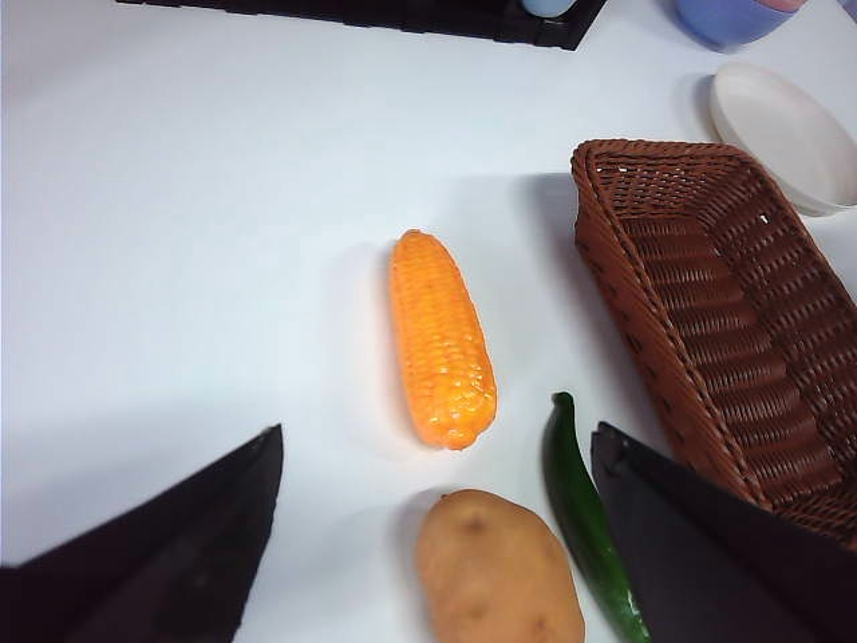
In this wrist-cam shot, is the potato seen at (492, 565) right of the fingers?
Yes

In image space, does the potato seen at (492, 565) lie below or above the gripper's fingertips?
Below

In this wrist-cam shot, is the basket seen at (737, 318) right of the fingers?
Yes

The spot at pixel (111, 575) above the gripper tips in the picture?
No

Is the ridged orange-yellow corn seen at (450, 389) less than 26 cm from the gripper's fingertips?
Yes

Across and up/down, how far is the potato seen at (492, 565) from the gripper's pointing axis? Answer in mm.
22 mm to the right, 107 mm down

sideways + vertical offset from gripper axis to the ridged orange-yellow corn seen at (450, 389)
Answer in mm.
6 mm to the right, 66 mm down

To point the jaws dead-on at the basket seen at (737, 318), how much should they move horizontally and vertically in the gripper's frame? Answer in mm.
214 mm to the right, 79 mm down

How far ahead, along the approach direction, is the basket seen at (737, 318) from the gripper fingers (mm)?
297 mm

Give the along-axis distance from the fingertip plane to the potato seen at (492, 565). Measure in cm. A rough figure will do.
8 cm

